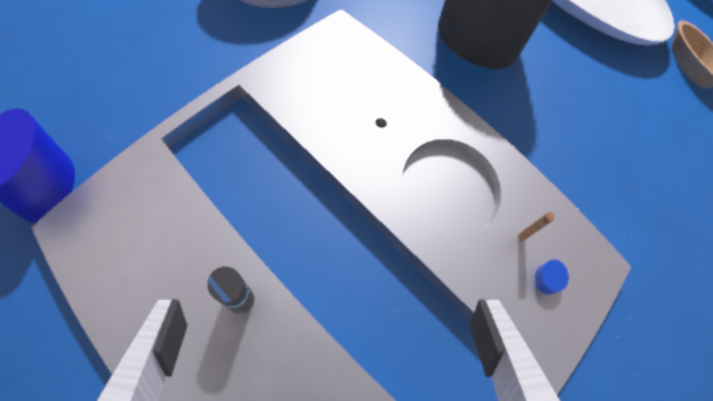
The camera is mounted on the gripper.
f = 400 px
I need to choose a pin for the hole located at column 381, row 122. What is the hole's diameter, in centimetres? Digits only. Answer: 0.7
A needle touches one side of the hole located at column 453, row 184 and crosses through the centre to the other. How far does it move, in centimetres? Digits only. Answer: 4.9
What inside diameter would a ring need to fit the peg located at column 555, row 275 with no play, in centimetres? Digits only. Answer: 1.5
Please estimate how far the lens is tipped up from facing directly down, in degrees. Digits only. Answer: 24
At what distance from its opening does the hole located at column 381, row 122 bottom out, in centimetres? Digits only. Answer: 0.6
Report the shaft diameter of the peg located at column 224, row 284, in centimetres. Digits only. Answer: 1.2
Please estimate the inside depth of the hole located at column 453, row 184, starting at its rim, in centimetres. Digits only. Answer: 0.7
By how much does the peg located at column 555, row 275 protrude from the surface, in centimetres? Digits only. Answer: 0.6
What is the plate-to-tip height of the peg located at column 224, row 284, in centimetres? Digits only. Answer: 2.9
